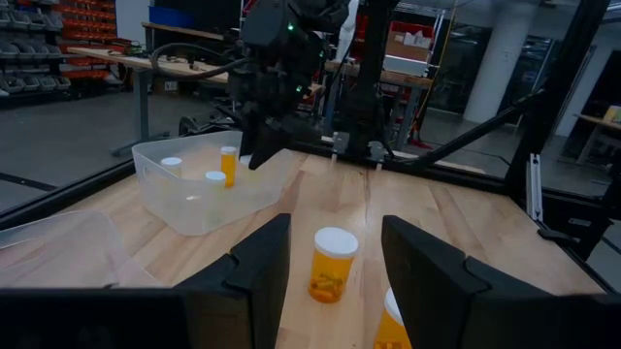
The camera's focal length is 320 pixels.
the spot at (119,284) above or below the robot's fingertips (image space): below
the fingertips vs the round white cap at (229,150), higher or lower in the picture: lower
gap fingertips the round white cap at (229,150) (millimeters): 446
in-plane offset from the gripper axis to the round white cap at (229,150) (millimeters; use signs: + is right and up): (-151, -81)
